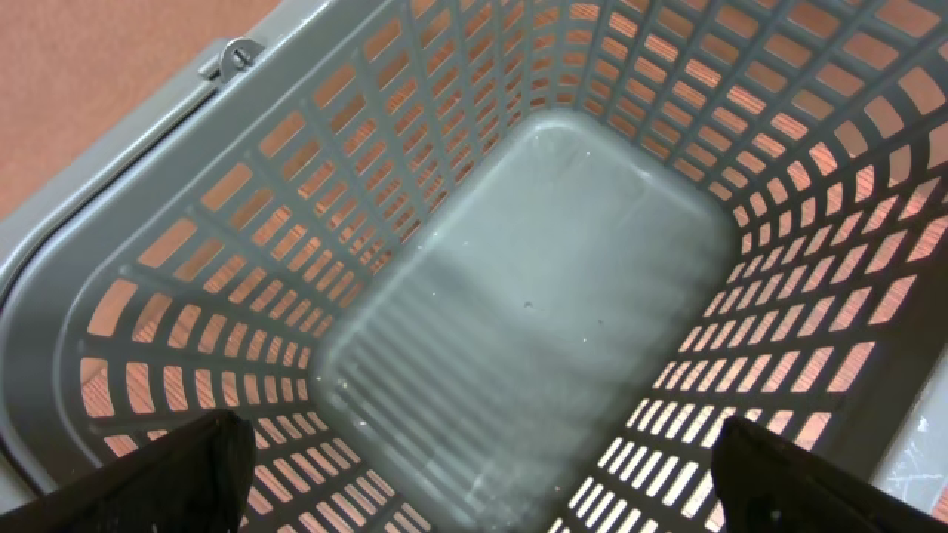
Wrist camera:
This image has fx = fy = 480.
[request] Estimate the camera's range to the grey plastic lattice basket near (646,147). (Unit: meters) Answer in JSON.
[reply] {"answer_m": 0.432}
[request] Looking at the image, is the grey plastic lattice basket situated on the gripper's left or right? Answer in JSON.
[reply] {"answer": "right"}
